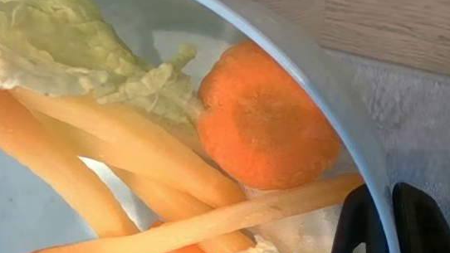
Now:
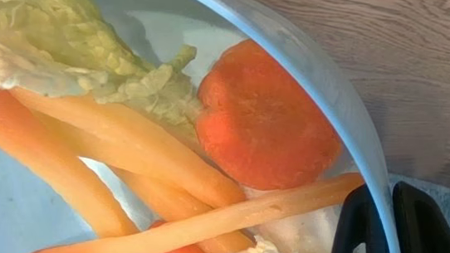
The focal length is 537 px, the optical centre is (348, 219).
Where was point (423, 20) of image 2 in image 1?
out of view
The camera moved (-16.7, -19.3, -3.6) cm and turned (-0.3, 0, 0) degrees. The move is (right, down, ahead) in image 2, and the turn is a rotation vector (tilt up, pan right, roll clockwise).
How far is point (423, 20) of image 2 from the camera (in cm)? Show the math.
In image 1: out of view, so can't triangulate
Depth by eye: about 69.9 cm
